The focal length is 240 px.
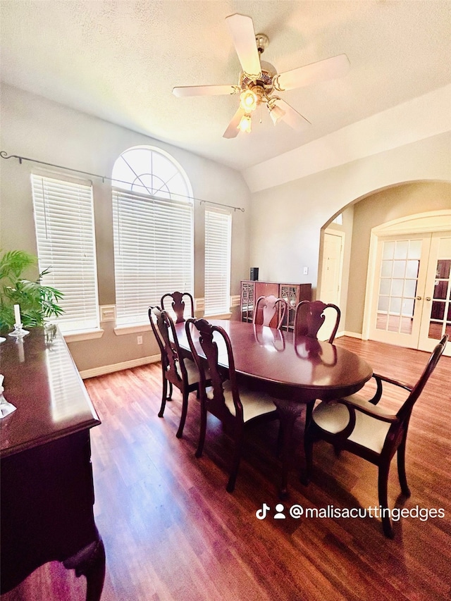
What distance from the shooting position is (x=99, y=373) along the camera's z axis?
316cm

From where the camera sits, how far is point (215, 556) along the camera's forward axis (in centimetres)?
118

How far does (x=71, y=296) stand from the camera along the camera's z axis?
2920mm

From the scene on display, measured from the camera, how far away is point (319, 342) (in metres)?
2.16

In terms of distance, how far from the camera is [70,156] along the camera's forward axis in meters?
2.77

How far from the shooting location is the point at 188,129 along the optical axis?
120 inches

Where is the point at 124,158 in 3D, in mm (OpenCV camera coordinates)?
(-1346, -1886, 3240)

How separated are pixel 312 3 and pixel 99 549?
3.02 metres

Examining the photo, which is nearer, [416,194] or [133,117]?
[133,117]

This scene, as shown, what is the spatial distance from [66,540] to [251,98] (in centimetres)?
259

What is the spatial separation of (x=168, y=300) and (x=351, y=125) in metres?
3.29

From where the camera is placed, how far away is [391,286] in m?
4.64

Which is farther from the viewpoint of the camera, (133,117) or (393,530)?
(133,117)

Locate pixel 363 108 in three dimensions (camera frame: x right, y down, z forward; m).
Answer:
(1.47, -2.05, 2.61)

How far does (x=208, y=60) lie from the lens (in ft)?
6.61

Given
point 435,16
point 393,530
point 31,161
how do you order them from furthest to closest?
point 31,161, point 435,16, point 393,530

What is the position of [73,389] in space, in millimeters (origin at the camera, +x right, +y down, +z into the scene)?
(-608, 356, 975)

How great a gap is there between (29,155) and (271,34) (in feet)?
8.33

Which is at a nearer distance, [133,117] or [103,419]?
[103,419]

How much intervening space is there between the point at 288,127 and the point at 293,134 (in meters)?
0.16

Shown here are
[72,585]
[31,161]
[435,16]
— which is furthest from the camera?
[31,161]

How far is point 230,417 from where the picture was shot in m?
1.59

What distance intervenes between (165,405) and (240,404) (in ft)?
3.91
